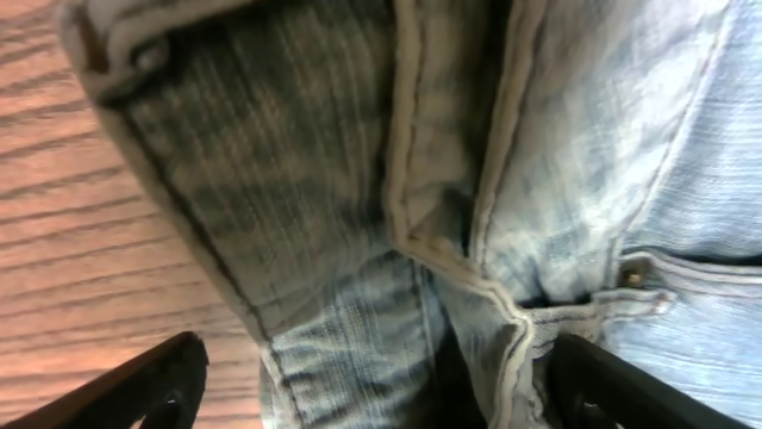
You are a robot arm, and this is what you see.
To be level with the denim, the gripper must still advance 26 millimeters.
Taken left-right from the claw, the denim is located 19 millimeters to the right.
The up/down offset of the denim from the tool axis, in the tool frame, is 38 millimeters up.
